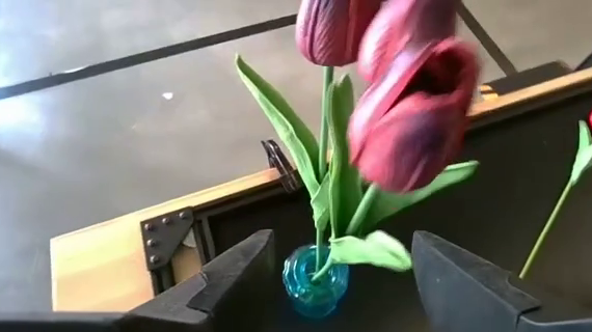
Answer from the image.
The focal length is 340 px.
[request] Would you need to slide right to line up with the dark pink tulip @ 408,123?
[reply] Yes.
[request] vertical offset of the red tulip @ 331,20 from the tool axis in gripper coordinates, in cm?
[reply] Up 7.3 centimeters.
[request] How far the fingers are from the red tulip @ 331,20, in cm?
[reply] 8.6 centimeters.
